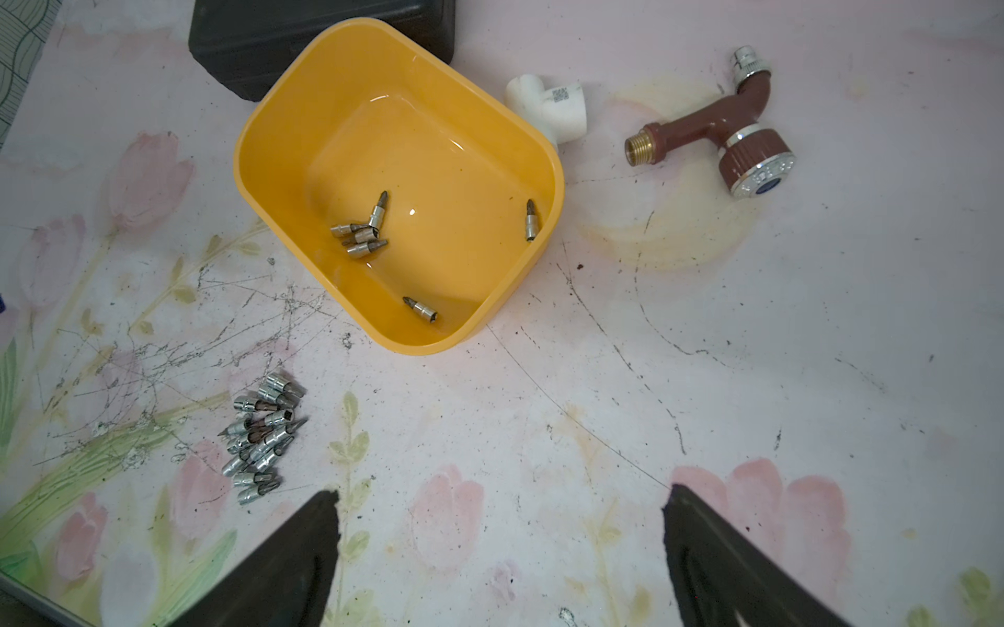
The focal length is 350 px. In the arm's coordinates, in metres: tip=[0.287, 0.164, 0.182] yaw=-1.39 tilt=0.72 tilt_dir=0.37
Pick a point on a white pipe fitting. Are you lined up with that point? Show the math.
White pipe fitting: at (548, 108)
Spot straight below the gripper: (537, 438)
Gap right in the image ~ 0.015 m
Gap up in the image ~ 0.221 m
Image right, in the arm's axes = (cos(yaw), sin(yaw)) = (cos(-1.39), sin(-1.39)) = (0.180, -0.984)
Image up, in the arm's axes = (-sin(yaw), cos(yaw)) = (0.984, 0.180)
Move = gap right * image right + gap up * image up = 0.015 * (0.180, -0.984) + 0.221 * (0.984, 0.180) = (0.220, 0.025) m
New position = tip + move = (0.287, 0.164) + (0.220, 0.025) = (0.507, 0.189) m
Distance to move = sqrt(0.220**2 + 0.025**2) = 0.221 m
Lined up (within 0.02 m)? 0.221 >= 0.02, so no
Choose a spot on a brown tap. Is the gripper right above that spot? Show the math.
Brown tap: at (722, 136)
Spot straight below the gripper: (537, 438)
Gap right in the image ~ 0.136 m
Gap up in the image ~ 0.196 m
Image right, in the arm's axes = (cos(yaw), sin(yaw)) = (cos(-1.39), sin(-1.39)) = (0.180, -0.984)
Image up, in the arm's axes = (-sin(yaw), cos(yaw)) = (0.984, 0.180)
Move = gap right * image right + gap up * image up = 0.136 * (0.180, -0.984) + 0.196 * (0.984, 0.180) = (0.217, -0.099) m
New position = tip + move = (0.287, 0.164) + (0.217, -0.099) = (0.504, 0.065) m
Distance to move = sqrt(0.217**2 + (-0.099)**2) = 0.239 m
Lined up (within 0.02 m)? 0.239 >= 0.02, so no
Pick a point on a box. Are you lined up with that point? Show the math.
Box: at (434, 162)
Spot straight below the gripper: (537, 438)
Gap right in the image ~ -0.085 m
Gap up in the image ~ 0.215 m
Image right, in the arm's axes = (cos(yaw), sin(yaw)) = (cos(-1.39), sin(-1.39)) = (0.180, -0.984)
Image up, in the arm's axes = (-sin(yaw), cos(yaw)) = (0.984, 0.180)
Move = gap right * image right + gap up * image up = -0.085 * (0.180, -0.984) + 0.215 * (0.984, 0.180) = (0.196, 0.122) m
New position = tip + move = (0.287, 0.164) + (0.196, 0.122) = (0.483, 0.286) m
Distance to move = sqrt(0.196**2 + 0.122**2) = 0.231 m
Lined up (within 0.02 m)? 0.231 >= 0.02, so no
